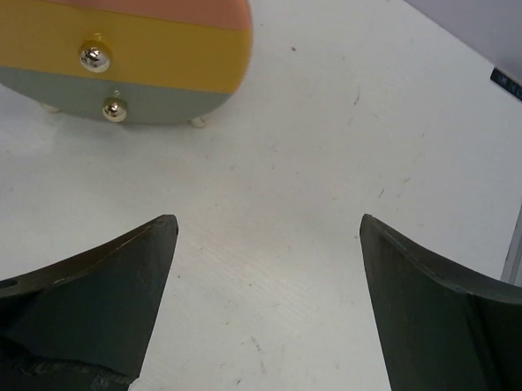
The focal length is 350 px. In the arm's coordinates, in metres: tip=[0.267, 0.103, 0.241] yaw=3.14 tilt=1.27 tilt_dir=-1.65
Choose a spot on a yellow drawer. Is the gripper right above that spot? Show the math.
Yellow drawer: pixel (160, 53)
Going straight down, the gripper lands at: (222, 278)
Error right in the image ~ -0.068 m
Error up in the image ~ 0.143 m
Image right, in the arm's axes = (cos(yaw), sin(yaw)) = (cos(3.14), sin(3.14)) = (-1.000, 0.002)
Image up, in the arm's axes = (-sin(yaw), cos(yaw)) = (-0.002, -1.000)
Move = error right * image right + error up * image up = -0.068 * (-1.000, 0.002) + 0.143 * (-0.002, -1.000) = (0.068, -0.143) m
Goal = tip + move = (0.267, 0.103) + (0.068, -0.143) = (0.335, -0.040) m
Distance to move = sqrt(0.068**2 + (-0.143)**2) = 0.158 m
Lined up (within 0.02 m)? 0.158 >= 0.02, so no
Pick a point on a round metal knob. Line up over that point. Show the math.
Round metal knob: pixel (115, 110)
Going straight down, the gripper lands at: (222, 278)
Error right in the image ~ -0.112 m
Error up in the image ~ 0.135 m
Image right, in the arm's axes = (cos(yaw), sin(yaw)) = (cos(3.14), sin(3.14)) = (-1.000, 0.002)
Image up, in the arm's axes = (-sin(yaw), cos(yaw)) = (-0.002, -1.000)
Move = error right * image right + error up * image up = -0.112 * (-1.000, 0.002) + 0.135 * (-0.002, -1.000) = (0.112, -0.135) m
Goal = tip + move = (0.267, 0.103) + (0.112, -0.135) = (0.379, -0.032) m
Distance to move = sqrt(0.112**2 + (-0.135)**2) = 0.175 m
Lined up before moving (within 0.02 m)? 0.175 >= 0.02, so no
